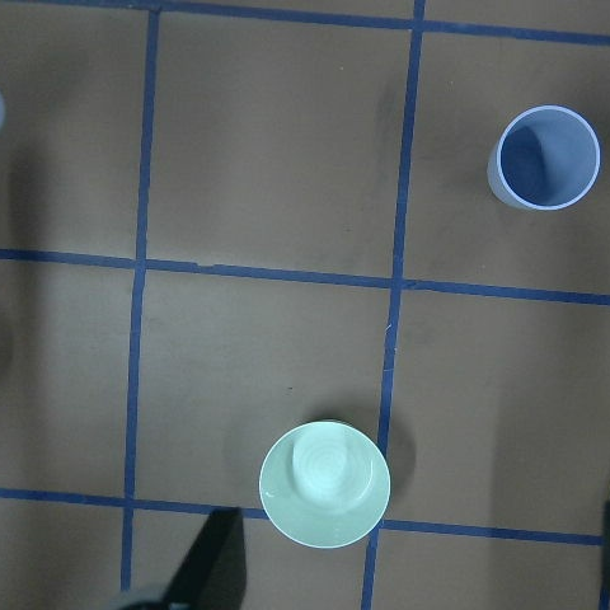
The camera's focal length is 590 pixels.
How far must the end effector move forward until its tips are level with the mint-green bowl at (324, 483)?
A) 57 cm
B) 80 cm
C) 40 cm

C

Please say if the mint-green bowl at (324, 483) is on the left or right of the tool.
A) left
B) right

A

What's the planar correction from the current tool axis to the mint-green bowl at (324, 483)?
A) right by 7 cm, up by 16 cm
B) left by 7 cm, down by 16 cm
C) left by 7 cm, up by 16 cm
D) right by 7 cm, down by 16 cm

B

